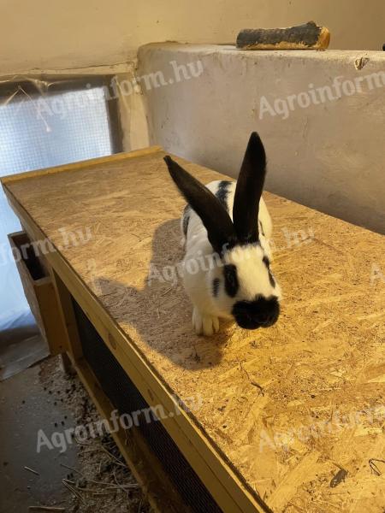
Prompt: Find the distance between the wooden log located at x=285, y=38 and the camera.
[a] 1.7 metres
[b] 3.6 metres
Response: a

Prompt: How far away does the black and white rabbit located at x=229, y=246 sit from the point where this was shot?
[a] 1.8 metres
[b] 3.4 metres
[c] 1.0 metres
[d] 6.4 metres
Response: c

